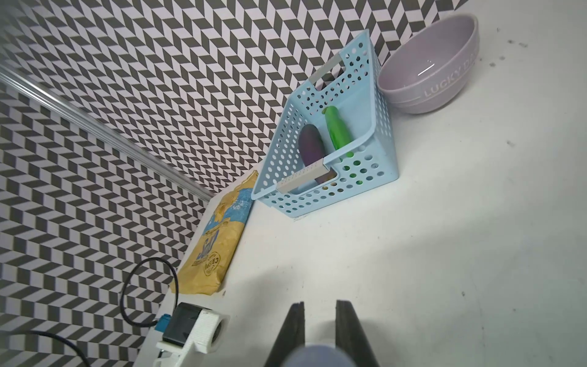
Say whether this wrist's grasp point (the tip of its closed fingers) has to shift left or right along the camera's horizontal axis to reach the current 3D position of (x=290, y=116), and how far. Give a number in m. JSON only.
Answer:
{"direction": "left", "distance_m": 0.039}

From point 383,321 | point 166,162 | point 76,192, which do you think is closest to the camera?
point 383,321

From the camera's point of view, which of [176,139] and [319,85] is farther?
[176,139]

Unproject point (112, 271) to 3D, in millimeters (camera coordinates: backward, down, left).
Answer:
(-539, 196, 518)

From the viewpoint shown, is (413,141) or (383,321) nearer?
(383,321)

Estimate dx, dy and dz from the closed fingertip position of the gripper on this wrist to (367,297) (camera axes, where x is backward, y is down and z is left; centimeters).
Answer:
(-10.5, 4.6, -5.7)

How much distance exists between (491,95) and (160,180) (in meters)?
0.85

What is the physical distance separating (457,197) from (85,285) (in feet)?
2.53

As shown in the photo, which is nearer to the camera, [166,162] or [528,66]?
[528,66]

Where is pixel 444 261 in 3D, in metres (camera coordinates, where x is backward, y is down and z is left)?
(-0.174, 0.055, -0.115)

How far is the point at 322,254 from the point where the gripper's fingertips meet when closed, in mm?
175

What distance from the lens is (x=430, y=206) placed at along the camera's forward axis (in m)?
0.20

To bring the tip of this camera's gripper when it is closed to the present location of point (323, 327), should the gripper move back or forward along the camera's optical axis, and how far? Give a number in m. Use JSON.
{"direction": "back", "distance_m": 0.022}

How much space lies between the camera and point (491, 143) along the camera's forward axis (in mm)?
198

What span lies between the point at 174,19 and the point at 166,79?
0.14m

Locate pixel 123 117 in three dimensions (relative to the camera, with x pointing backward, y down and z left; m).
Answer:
(-0.592, -0.200, 0.536)

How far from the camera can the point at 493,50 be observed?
0.26m

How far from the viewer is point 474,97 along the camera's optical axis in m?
0.24

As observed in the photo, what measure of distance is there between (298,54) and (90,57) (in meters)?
0.49

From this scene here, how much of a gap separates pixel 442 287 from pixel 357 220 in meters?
0.11

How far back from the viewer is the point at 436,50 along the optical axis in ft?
0.92

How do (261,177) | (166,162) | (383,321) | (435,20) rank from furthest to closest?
(166,162)
(435,20)
(261,177)
(383,321)

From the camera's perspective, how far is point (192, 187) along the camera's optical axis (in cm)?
75.9

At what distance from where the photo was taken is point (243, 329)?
28.6 cm

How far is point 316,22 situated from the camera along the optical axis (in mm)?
402

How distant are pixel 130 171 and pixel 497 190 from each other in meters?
0.85

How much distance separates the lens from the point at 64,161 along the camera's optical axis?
53.0 centimetres
